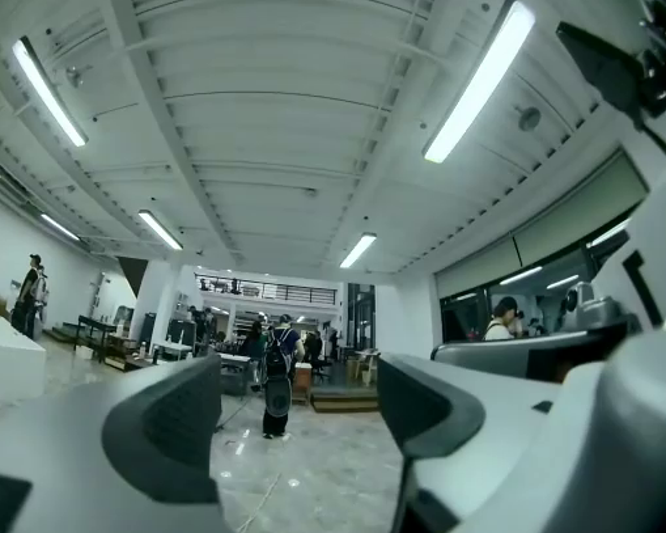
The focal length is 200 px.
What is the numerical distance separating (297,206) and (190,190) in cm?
133.3

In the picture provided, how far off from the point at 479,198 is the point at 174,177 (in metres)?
3.835

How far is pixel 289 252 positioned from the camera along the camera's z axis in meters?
3.832

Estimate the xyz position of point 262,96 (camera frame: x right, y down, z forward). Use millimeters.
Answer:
(-491, -1313, 1172)

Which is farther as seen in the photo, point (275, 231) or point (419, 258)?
point (419, 258)

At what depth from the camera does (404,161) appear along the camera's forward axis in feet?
6.051

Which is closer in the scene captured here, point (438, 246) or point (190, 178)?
point (190, 178)

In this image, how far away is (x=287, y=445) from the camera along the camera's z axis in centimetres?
183.1

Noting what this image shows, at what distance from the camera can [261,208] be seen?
2.525 metres

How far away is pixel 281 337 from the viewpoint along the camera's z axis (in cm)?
239.2

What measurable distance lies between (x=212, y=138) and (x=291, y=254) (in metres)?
2.695

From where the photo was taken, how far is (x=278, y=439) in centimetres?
195.8

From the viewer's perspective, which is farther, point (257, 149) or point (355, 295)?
point (355, 295)

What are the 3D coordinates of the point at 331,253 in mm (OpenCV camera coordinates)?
(-20, -243, 3708)

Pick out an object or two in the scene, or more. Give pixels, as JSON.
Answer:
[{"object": "floor", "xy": [298, 499]}]

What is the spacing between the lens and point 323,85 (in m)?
1.152

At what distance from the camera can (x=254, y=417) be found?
8.178 feet

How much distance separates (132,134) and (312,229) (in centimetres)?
262.6
